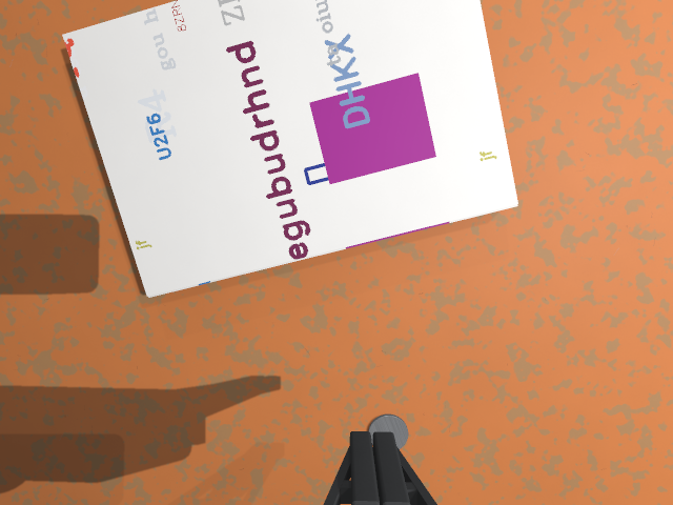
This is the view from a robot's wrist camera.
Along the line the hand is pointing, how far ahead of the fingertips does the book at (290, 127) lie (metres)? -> approximately 0.052 m
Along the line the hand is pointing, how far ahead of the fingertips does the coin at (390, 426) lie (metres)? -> approximately 0.071 m
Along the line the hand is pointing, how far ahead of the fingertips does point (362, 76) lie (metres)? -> approximately 0.051 m
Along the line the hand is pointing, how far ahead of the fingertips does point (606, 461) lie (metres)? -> approximately 0.074 m
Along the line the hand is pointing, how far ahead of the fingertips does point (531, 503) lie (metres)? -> approximately 0.075 m
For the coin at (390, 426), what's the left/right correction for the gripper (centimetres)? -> right: 1.8 cm
